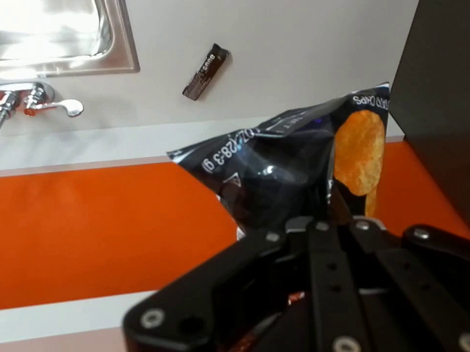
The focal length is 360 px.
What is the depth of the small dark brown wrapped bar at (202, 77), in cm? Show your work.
Actual span ≈ 12.3 cm
Edge pixels: (189, 98), (222, 48)
Apparent span = √((222 - 189)² + (98 - 48)²) = 60 px
Distance = focal length · actual span / apparent span = 360 · 12.3 / 60 = 73.8 cm
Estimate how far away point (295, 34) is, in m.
0.672
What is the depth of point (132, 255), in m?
0.575
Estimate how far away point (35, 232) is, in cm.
59.6
